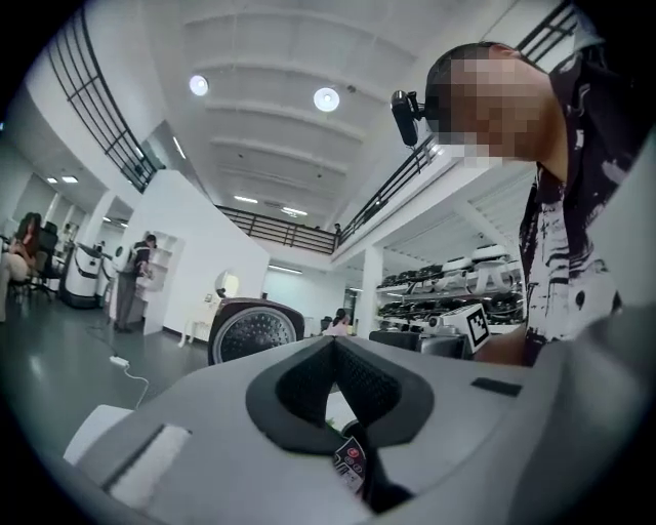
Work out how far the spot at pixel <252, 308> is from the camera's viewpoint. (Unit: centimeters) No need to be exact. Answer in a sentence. From where the picture was taken, the spot at pixel <252, 308> is about 35 cm away.
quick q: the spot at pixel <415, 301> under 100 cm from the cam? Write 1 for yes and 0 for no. 0
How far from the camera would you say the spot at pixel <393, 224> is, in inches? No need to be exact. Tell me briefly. The spot at pixel <393, 224> sits 85 in from the camera.
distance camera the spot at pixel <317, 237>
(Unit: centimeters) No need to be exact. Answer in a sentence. Seen from the camera, the spot at pixel <317, 237> lies at a depth of 531 cm.
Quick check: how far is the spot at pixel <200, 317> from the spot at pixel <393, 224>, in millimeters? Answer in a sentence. The distance of the spot at pixel <200, 317> from the spot at pixel <393, 224> is about 3589 mm.
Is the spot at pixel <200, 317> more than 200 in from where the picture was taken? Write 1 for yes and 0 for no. 0
